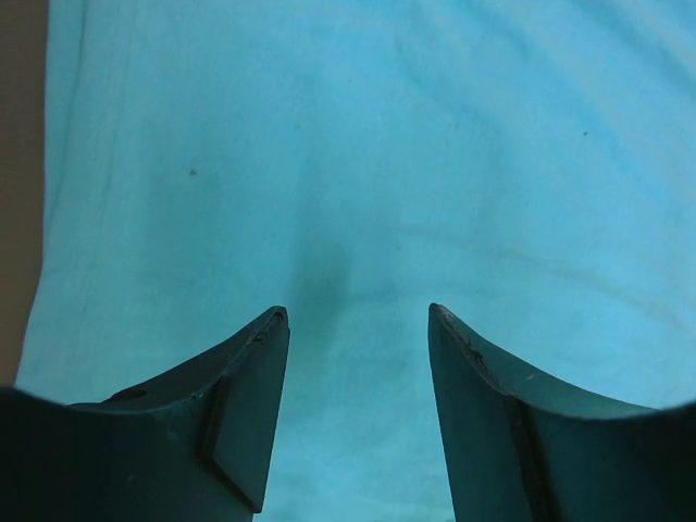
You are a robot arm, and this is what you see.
tool tip to the cloth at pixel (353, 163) along axis: 8 cm
